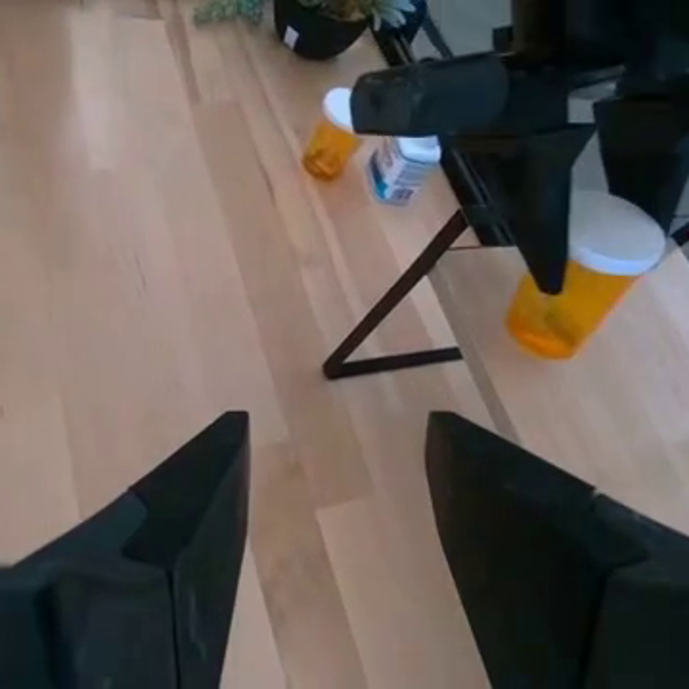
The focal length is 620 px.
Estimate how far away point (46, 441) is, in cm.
36.5
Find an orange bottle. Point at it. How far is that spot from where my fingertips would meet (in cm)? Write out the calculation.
Where the fingertips would meet: pixel (332, 446), depth ≈ 10.9 cm
Orange bottle: pixel (619, 242), depth ≈ 24.1 cm
Ahead = object depth - fingertip depth = 24.1 - 10.9 = 13.2 cm
Right of the fingertips ≈ 12.6 cm
Down from the fingertips ≈ -5.7 cm
Total distance = √(ahead² + right² + down²) = √(13.2² + 12.6² + (-5.7)²) = 19.1 cm
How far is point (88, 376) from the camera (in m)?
0.393
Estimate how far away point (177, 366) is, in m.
0.415
